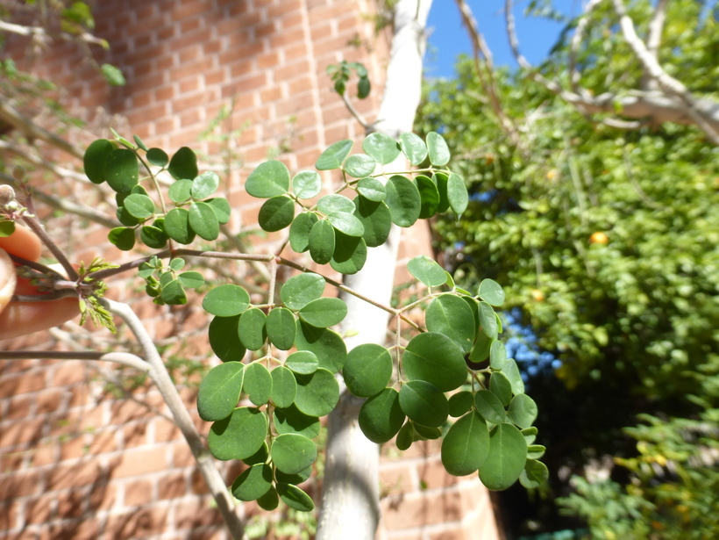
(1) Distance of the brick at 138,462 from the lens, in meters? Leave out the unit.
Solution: 1.71
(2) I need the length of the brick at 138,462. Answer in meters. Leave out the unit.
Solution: 0.19
